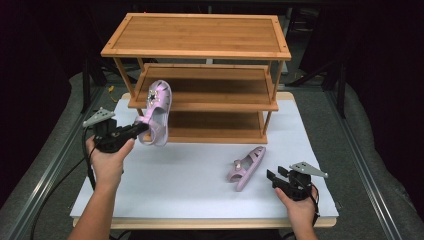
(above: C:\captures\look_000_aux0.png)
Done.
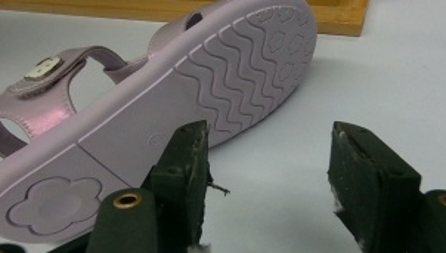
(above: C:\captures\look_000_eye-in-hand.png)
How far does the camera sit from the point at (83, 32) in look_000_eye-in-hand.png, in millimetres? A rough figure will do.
301 millimeters
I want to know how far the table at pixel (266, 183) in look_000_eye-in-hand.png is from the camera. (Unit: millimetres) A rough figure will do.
157 millimeters
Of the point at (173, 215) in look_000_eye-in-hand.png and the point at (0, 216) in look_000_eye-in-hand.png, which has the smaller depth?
the point at (173, 215) in look_000_eye-in-hand.png
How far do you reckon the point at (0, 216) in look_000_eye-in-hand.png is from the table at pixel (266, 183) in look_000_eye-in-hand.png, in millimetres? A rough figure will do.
114 millimeters
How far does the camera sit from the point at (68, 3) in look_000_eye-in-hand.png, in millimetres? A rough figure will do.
324 millimeters
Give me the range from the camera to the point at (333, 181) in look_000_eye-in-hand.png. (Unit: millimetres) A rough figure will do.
101 millimeters
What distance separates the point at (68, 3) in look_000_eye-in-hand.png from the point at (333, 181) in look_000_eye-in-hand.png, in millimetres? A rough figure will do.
323 millimeters
